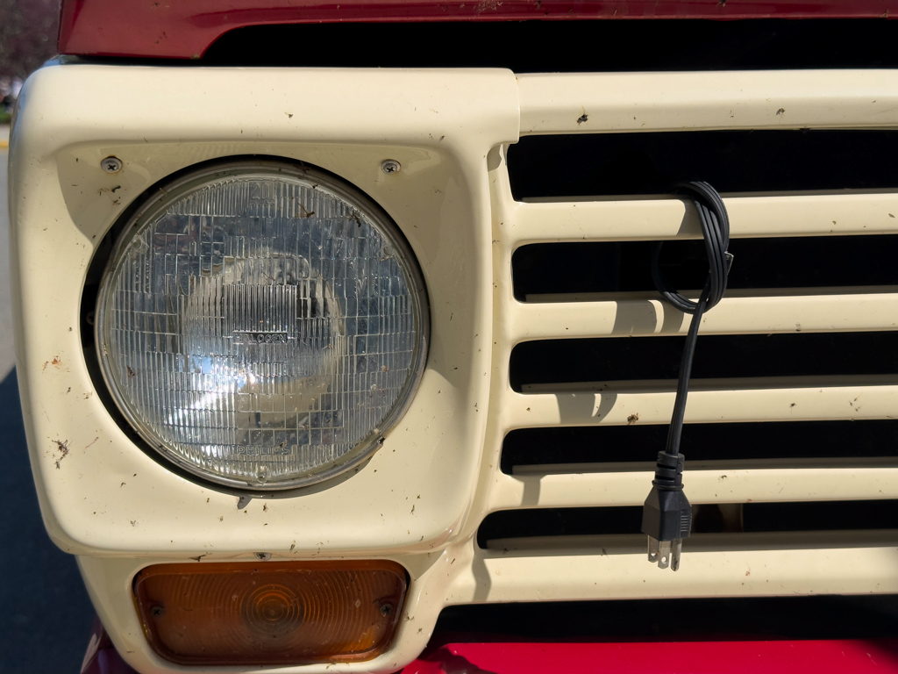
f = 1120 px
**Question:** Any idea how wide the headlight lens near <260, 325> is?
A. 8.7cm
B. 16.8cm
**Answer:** B

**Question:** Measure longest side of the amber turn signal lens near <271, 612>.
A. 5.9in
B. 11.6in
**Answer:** A

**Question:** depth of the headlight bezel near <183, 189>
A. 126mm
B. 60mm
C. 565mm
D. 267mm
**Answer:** C

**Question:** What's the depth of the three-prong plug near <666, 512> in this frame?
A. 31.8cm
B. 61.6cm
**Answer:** B

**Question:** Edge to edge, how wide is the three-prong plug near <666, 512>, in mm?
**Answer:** 27mm

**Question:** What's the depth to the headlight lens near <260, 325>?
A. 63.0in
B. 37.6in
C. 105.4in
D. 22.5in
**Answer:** D

